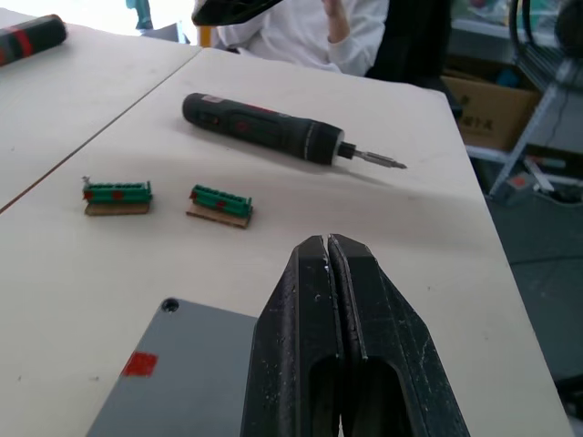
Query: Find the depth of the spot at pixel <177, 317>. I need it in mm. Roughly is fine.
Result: approx. 156 millimeters
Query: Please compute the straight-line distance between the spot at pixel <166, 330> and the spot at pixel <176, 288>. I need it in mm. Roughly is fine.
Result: approx. 85 millimeters
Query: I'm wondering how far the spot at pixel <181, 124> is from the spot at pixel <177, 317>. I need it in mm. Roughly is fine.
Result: approx. 286 millimeters
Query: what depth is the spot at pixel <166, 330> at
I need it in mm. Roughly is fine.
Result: approx. 150 millimeters
